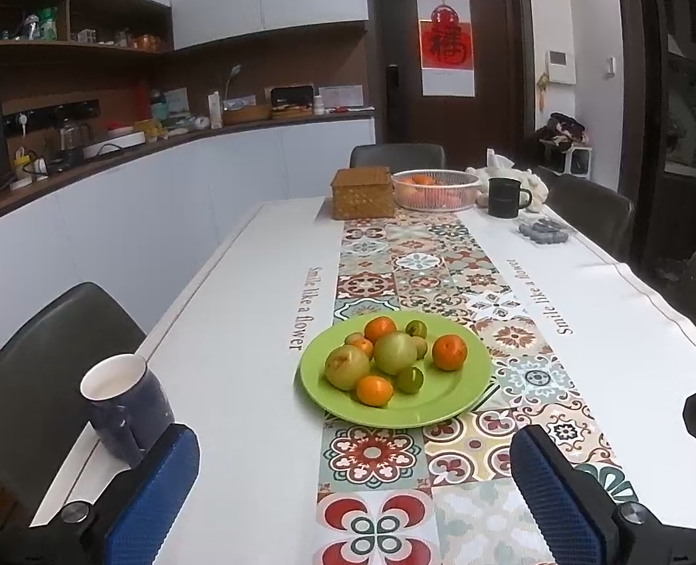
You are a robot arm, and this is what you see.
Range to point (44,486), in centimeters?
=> approx. 33.0 cm
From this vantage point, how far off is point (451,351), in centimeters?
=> approx. 44.5 cm
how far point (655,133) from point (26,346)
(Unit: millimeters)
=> approx. 2401 mm
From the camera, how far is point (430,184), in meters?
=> approx. 1.046 m
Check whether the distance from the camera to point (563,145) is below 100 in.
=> yes
